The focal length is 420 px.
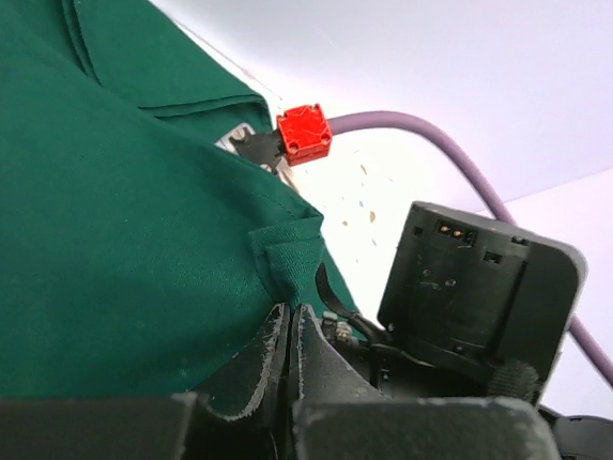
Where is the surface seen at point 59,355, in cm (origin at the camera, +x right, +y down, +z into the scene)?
(-9.0, 4.6, 15.2)

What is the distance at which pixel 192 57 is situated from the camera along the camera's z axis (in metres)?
0.352

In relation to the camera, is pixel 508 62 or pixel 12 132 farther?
pixel 508 62

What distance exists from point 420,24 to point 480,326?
32.5cm

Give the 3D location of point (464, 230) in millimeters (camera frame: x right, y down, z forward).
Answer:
(55, 0, 143)

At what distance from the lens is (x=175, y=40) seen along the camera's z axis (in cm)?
34.3

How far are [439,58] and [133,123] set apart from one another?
329 mm

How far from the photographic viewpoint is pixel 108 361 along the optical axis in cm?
15.2

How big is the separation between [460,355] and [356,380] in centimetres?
7.3

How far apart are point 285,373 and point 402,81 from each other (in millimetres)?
410

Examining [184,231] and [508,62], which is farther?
[508,62]

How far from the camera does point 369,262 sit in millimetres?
498

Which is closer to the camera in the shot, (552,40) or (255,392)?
(255,392)

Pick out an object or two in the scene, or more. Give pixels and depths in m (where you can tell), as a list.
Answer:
- green fabric (131, 230): 0.165 m
- purple cable (440, 139)
- red connector (303, 134): 0.161 m

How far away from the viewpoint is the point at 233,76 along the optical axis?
0.380 m

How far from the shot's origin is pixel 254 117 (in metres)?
0.400

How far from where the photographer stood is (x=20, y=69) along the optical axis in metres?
0.193

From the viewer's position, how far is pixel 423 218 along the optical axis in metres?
0.153
